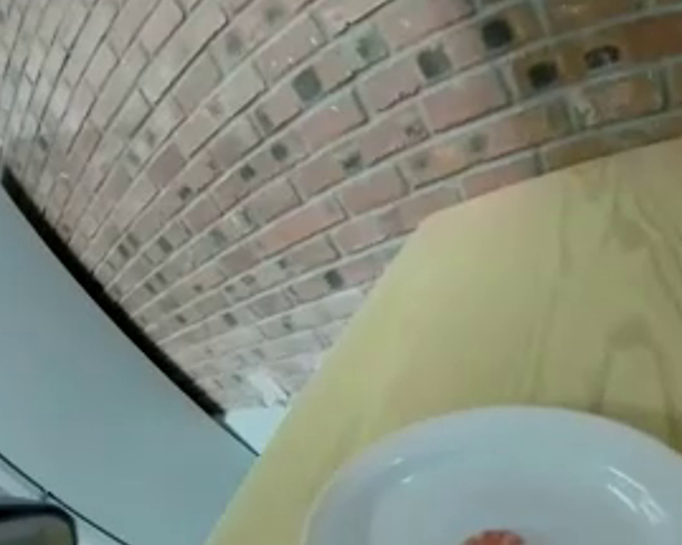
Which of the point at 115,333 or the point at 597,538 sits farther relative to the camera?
the point at 115,333

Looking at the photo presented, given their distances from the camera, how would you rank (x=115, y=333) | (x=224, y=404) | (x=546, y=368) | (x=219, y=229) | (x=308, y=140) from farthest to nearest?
(x=224, y=404), (x=115, y=333), (x=219, y=229), (x=308, y=140), (x=546, y=368)

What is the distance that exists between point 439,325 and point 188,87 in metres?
0.618

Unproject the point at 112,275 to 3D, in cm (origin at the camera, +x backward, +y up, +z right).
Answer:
(-113.5, 1.9, -68.4)

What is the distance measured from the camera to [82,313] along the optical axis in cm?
111.3

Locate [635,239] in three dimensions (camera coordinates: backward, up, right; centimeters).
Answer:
(-23.4, 3.6, 21.0)

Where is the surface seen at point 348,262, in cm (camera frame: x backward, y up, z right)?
(-71.7, 1.9, 1.3)

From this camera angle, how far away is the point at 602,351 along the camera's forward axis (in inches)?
6.51

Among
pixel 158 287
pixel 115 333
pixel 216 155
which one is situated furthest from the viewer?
pixel 115 333

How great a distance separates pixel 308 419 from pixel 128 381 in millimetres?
1109

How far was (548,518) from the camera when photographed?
0.106m

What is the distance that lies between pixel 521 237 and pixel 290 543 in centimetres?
31.9

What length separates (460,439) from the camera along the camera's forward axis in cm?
16.0

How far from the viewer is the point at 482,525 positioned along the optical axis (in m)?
0.121

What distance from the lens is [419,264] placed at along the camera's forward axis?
0.422 meters

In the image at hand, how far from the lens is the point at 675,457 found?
84 millimetres

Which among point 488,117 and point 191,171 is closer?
point 488,117

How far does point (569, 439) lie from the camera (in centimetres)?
12.2

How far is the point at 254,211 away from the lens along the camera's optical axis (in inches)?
29.47

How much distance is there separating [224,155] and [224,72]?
0.145 meters

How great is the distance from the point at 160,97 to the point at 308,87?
0.306m

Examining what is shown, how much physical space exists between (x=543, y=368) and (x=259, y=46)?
594 millimetres

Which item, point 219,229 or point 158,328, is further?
point 158,328
